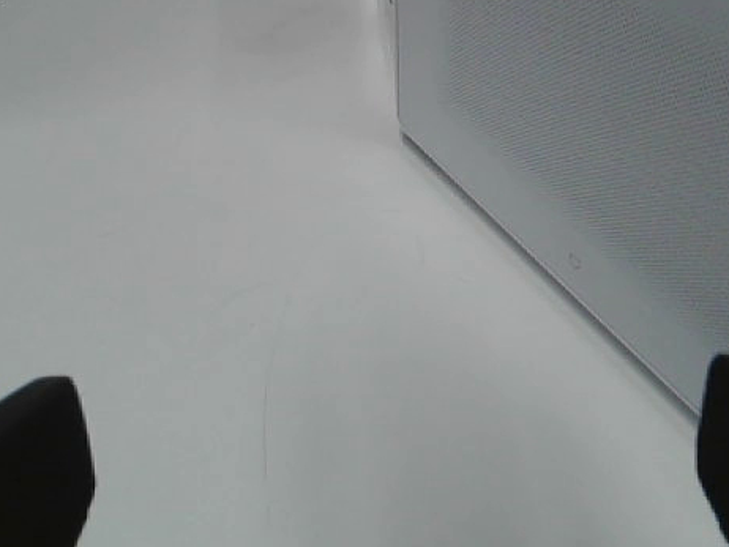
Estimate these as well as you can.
- how far away is point [223, 183] from point [21, 532]
(in inches) Roughly is fine.
= 18
- distance camera point [690, 76]
(in inches) Roughly is fine.
= 12
- How far from the camera would you say point [324, 144] is? (in inches) Roughly is fine.
= 22
- Need the farther of point [641, 535] and point [21, 532] from the camera.
= point [641, 535]
- What is the depth separation between point [519, 227] and point [171, 93], the farther of the two? (in inches) Roughly is fine.
= 5
- What's the length of the vector from point [519, 227] to point [641, 535]? (in inches) Roughly is fine.
= 7
- What depth does the camera see point [223, 183] at? (in inches) Roughly is fine.
= 21
- I'm wondering how far point [324, 144] is from point [690, 76]. (in inches) Roughly is fine.
= 12
